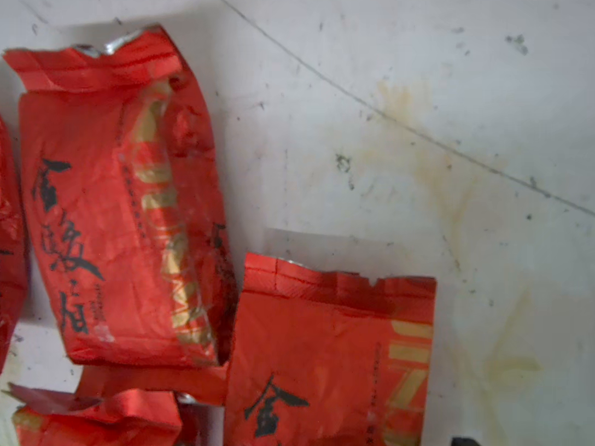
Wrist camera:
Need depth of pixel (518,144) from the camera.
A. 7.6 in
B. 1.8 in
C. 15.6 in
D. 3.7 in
D
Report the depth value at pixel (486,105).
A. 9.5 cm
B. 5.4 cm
A
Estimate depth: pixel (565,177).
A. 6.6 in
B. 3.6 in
B
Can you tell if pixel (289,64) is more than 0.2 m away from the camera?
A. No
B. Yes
A
